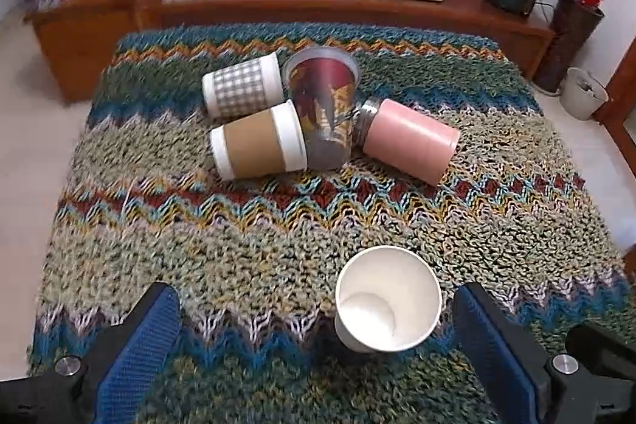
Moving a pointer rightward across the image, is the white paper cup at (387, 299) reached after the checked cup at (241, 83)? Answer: yes
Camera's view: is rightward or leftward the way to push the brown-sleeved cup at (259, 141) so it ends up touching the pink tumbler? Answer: rightward
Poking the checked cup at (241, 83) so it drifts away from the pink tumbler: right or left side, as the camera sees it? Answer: right
